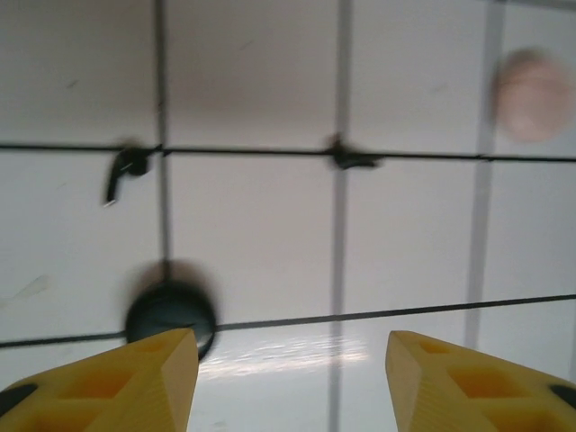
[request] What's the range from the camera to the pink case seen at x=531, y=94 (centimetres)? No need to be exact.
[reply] Roughly 21cm.
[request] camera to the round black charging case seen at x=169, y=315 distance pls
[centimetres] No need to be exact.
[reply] The round black charging case seen at x=169, y=315 sits about 18cm away.
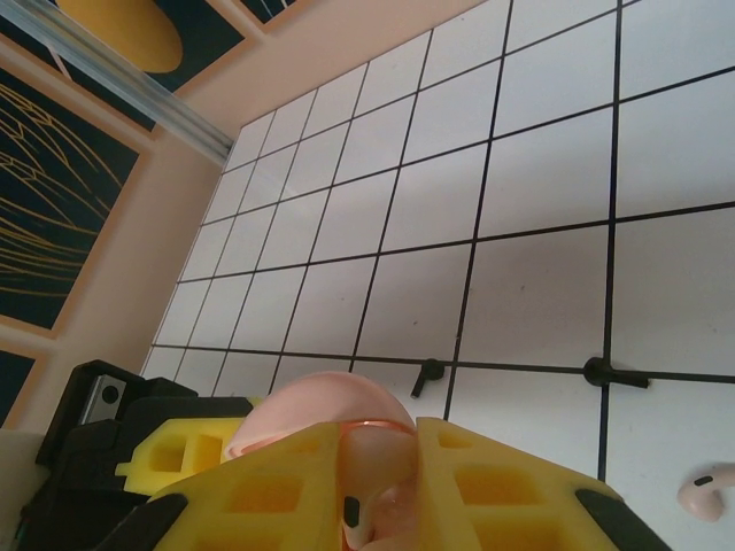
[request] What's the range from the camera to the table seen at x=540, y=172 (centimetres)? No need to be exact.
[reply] Roughly 35cm.
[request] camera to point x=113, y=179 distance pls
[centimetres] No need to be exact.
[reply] Point x=113, y=179 sits about 71cm away.
